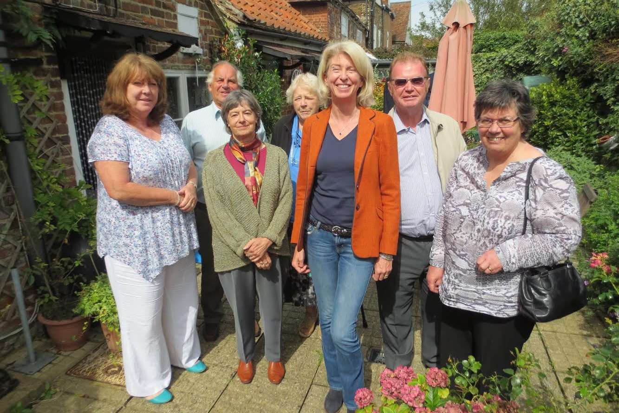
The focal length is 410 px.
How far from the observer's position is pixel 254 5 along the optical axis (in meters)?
8.32

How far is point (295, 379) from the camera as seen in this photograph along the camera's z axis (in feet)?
9.39

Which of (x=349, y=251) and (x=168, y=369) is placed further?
(x=168, y=369)

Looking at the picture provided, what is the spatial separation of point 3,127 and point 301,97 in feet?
6.98

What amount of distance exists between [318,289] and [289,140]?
130 cm

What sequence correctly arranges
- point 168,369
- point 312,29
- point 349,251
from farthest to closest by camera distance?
point 312,29 > point 168,369 > point 349,251

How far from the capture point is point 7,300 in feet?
10.1

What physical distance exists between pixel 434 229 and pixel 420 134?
58 centimetres

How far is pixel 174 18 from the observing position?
4.84m

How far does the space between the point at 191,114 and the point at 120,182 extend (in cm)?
113

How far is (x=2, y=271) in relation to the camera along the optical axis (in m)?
3.04

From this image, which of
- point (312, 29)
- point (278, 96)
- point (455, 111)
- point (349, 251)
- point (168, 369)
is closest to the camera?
point (349, 251)

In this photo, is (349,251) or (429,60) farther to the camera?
(429,60)

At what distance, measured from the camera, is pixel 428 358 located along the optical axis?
9.32 feet

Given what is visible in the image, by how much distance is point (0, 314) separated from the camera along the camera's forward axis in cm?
301

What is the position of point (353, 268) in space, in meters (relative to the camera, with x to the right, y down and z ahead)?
(0.25, 0.35, 2.28)

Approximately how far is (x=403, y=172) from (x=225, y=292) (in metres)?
1.41

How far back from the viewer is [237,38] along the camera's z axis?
20.0ft

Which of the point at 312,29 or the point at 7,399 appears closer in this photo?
the point at 7,399

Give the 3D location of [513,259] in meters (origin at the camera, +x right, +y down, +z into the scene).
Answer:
(0.90, 0.23, 1.79)

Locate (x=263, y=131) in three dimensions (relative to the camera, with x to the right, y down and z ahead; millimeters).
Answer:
(-370, -605, 3285)

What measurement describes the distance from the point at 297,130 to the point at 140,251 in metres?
1.50

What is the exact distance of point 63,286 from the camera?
3.29 metres
